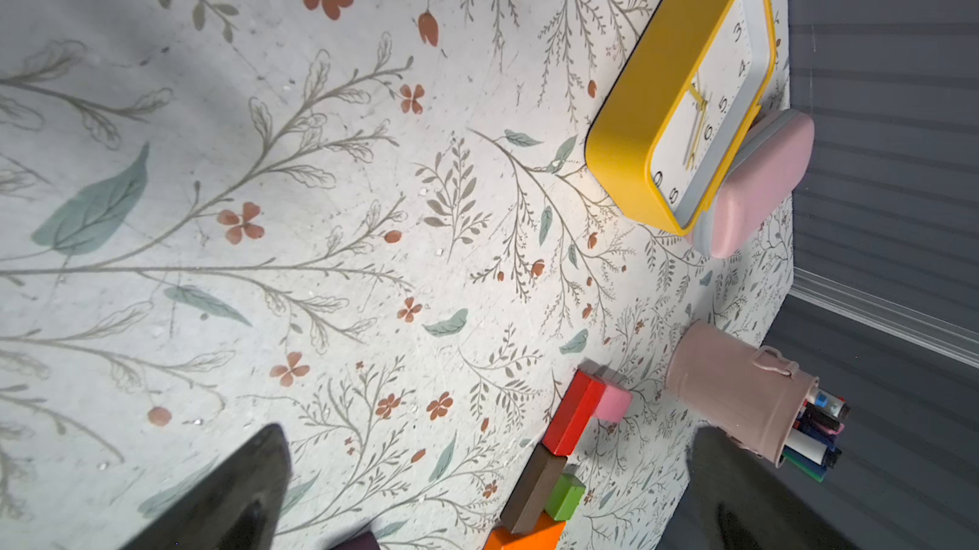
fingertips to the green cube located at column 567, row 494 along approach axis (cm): 14.1
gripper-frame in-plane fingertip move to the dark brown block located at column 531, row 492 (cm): right by 2.9, then down by 21.7
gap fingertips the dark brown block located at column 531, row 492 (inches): 9.8
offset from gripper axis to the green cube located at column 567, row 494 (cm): right by 6.3, then down by 25.7
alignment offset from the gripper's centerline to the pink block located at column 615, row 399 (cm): right by 10.4, then down by 19.4
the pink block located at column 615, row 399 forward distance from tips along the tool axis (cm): 17.7
